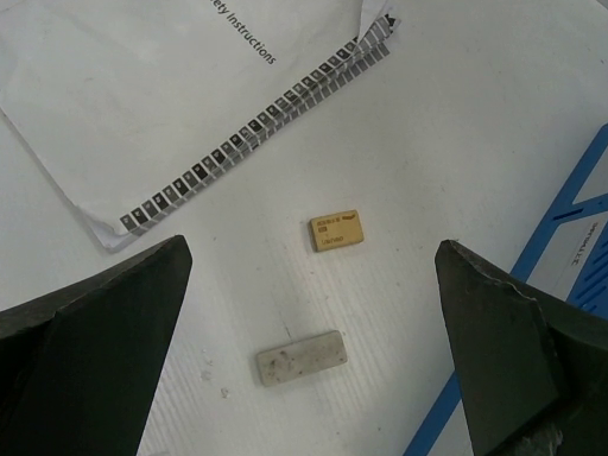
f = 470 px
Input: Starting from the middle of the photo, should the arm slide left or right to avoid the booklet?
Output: right
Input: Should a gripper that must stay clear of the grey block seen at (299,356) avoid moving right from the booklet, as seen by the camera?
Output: yes
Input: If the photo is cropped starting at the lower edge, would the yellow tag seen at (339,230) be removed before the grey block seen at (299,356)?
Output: no
